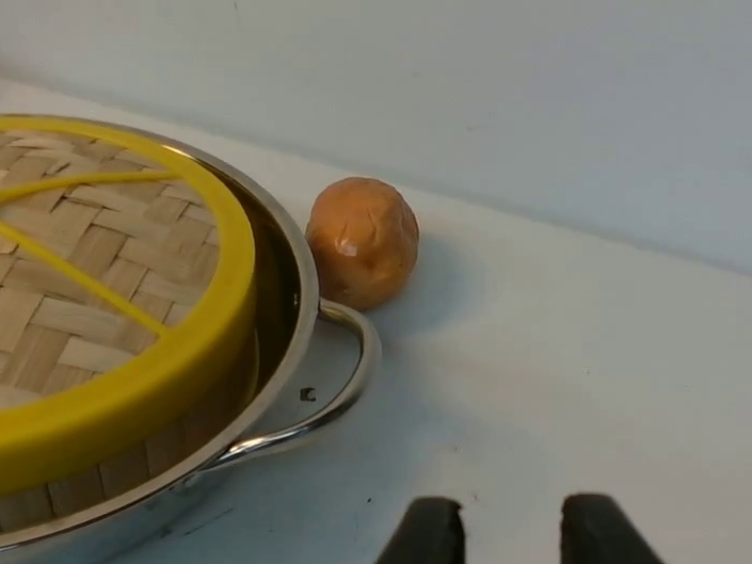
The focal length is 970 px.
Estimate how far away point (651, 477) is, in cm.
47.5
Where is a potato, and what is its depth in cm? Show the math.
Location: (361, 227)
Edge pixels: (349, 178), (381, 304)
Size in the image = sqrt((381 - 349)**2 + (304 - 178)**2) = 130 px
Actual size ~ 7.1 cm
Distance = focal length * actual size / size in the image = 970 * 7.1 / 130 = 53.0 cm
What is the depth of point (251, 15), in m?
0.595
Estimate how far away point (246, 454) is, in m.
0.364
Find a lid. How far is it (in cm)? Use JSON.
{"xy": [10, 246], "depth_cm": 37.5}
